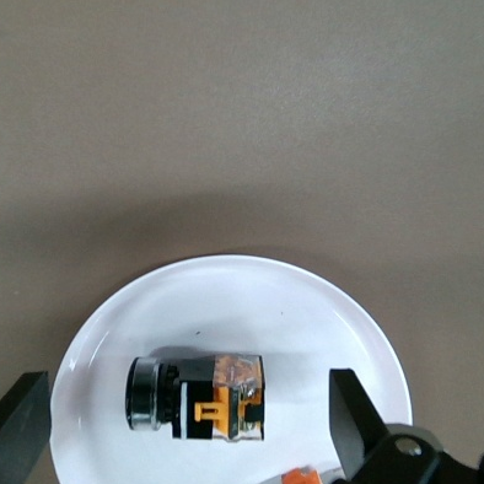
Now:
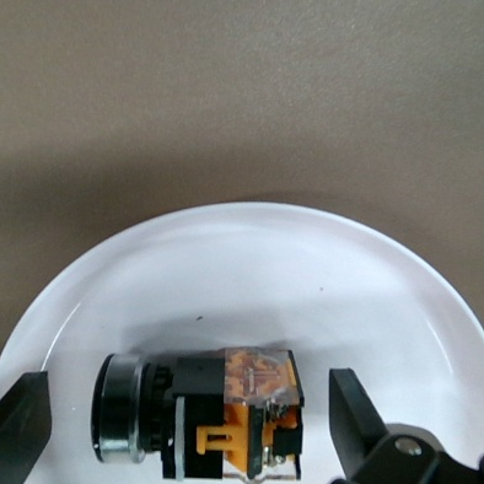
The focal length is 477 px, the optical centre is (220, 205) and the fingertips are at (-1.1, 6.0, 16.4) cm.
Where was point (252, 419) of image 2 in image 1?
[231, 398]
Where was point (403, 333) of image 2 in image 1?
[338, 344]
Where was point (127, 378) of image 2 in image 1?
[148, 373]
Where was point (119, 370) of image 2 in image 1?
[143, 367]
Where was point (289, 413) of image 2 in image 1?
[256, 394]
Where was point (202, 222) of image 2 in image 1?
[202, 267]
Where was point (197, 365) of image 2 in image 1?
[195, 365]
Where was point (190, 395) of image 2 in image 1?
[190, 381]
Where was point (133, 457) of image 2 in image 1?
[153, 426]
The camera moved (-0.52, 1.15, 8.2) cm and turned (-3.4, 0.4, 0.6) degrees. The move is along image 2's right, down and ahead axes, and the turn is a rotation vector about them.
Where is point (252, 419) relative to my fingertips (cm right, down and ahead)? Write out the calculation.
Same point in image 1: (231, 398)
Lens distortion: small
Without the rotation = (231, 398) rotated by (3.4, -0.4, -0.6) degrees = (229, 366)
Disparity in y = 366 − 419 = -53 px
Pixels from centre = 366 − 205 = 161 px
Depth = (focal length × move down − pixels from centre × move ahead) ÷ disparity = (477 × 1.15 − 161 × 8.2) ÷ (-53) = (548.55 − 1320.2) ÷ (-53) = -771.65 ÷ (-53) = 14.6 cm
Right of the camera = (x − centre x) × depth ÷ focal length = (252 − 220) × 14.6 ÷ 477 = 1.0 cm
Down from the camera = (y − centre y) × depth ÷ focal length = (419 − 205) × 14.6 ÷ 477 = 6.6 cm
From the fingertips = (right, down, depth) − fingertips = (1.0, 6.6, 14.6) − (-1.1, 6.0, 16.4) = (2.1, 0.6, -1.8) cm
If I closed now, would that point be between the fingertips? maybe
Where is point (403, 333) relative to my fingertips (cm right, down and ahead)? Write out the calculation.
Same point in image 1: (338, 344)
Lens distortion: small
Without the rotation = (338, 344) rotated by (3.4, -0.4, -0.6) degrees = (334, 312)
Disparity in x = 334 − 403 = -69 px
Pixels from centre = 334 − 220 = 114 px
Depth = (focal length × move right − pixels from centre × move ahead) ÷ disparity = (477 × (-0.52) − 114 × 8.2) ÷ (-69) = (-248.04 − 934.8) ÷ (-69) = -1182.84 ÷ (-69) = 17.1 cm
Right of the camera = (x − centre x) × depth ÷ focal length = (403 − 220) × 17.1 ÷ 477 = 6.6 cm
Down from the camera = (y − centre y) × depth ÷ focal length = (333 − 205) × 17.1 ÷ 477 = 4.6 cm
From the fingertips = (right, down, depth) − fingertips = (6.6, 4.6, 17.1) − (-1.1, 6.0, 16.4) = (7.7, -1.4, 0.7) cm
If I closed now, would that point be between the fingertips? no
